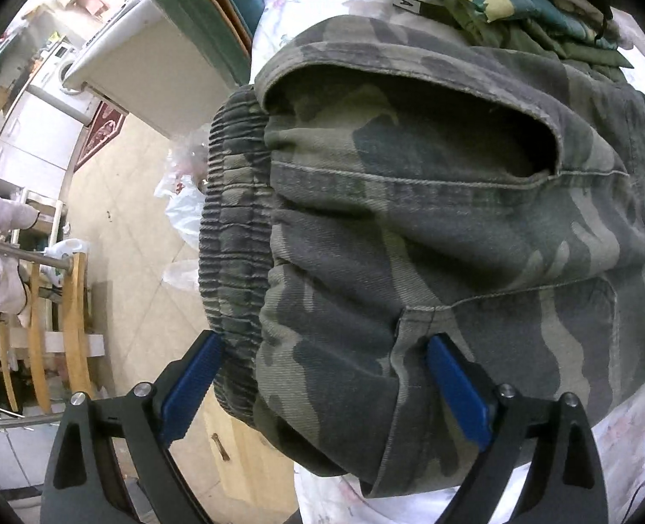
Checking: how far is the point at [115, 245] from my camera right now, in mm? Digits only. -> 875
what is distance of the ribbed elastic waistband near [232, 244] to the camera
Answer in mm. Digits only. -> 117
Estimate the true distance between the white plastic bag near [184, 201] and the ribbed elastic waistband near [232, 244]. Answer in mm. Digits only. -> 525
